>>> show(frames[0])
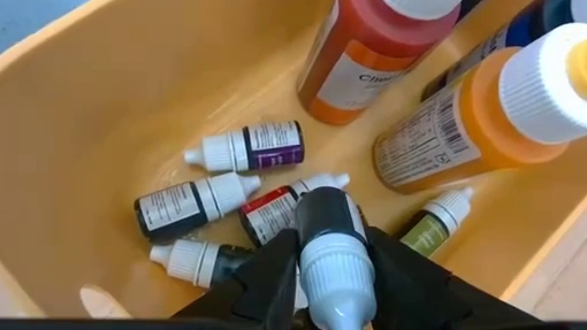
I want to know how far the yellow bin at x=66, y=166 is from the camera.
Roughly 0.109 meters
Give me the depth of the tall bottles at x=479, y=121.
Roughly 0.102 meters
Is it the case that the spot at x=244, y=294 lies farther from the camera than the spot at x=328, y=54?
No
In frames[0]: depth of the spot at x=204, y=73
Roughly 0.143 meters
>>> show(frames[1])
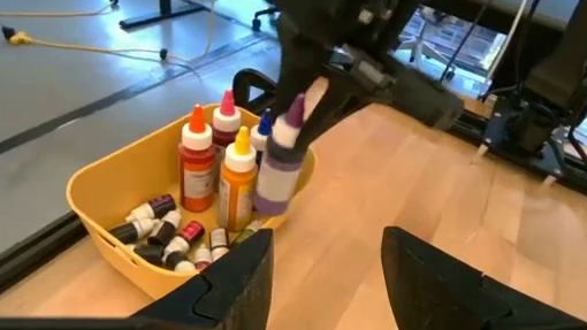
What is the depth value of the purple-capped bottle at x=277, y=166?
Roughly 0.308 meters
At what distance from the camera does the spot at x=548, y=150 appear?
Roughly 0.588 meters
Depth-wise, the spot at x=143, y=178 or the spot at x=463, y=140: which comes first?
The spot at x=143, y=178
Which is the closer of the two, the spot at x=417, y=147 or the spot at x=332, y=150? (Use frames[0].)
The spot at x=417, y=147
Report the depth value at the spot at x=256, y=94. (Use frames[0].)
Roughly 0.169 meters
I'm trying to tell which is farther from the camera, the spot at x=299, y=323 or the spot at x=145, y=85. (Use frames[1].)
The spot at x=145, y=85
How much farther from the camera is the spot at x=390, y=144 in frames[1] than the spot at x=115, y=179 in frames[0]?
0.434 meters
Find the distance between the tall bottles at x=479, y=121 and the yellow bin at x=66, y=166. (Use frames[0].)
Roughly 0.118 meters
